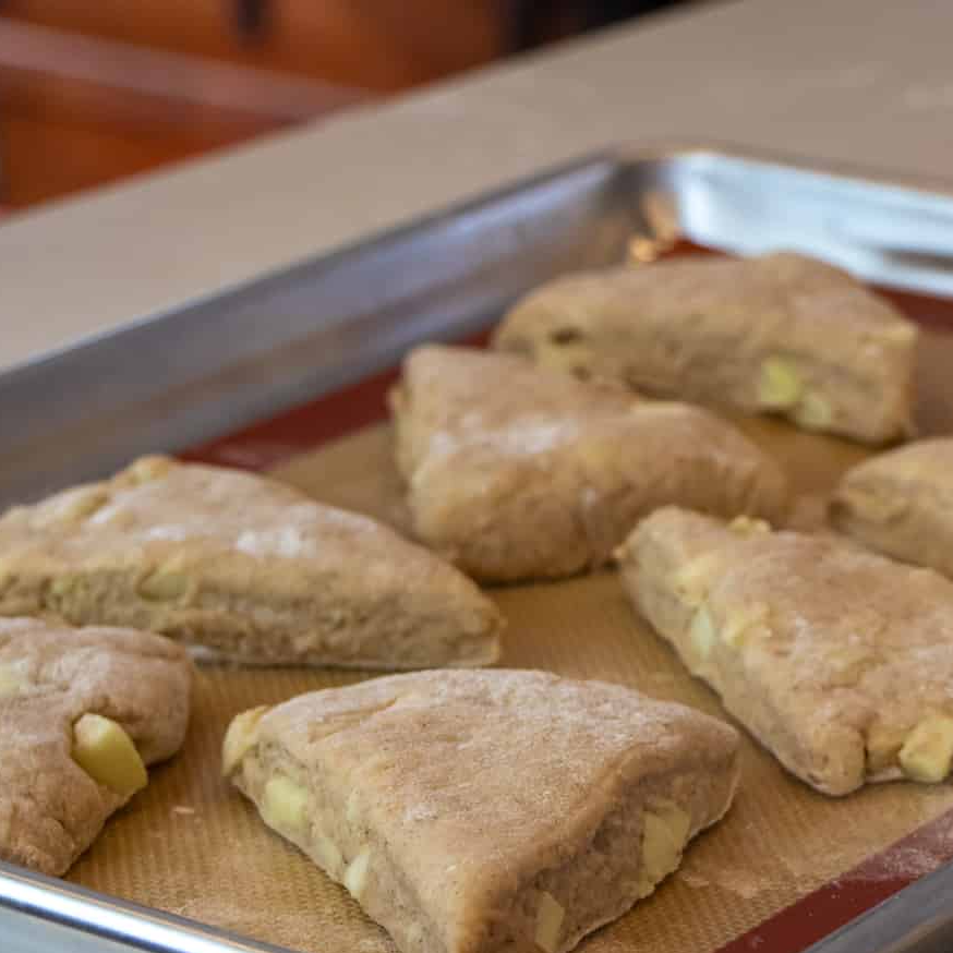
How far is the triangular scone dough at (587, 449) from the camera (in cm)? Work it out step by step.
Endpoints: (389, 405), (783, 514)
Real size ≈ 9.4 cm
Apparent size = √((783 − 389)² + (514 − 405)²) = 409 px
Focal length ≈ 3890 px
Distance = focal length × real size / apparent size = 3890 × 9.4 / 409 = 89.4 cm
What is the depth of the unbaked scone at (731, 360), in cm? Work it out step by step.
Endpoints: (494, 333), (914, 426)
Real size ≈ 10.7 cm
Apparent size = √((914 − 494)² + (426 − 333)²) = 430 px
Distance = focal length × real size / apparent size = 3890 × 10.7 / 430 = 96.8 cm
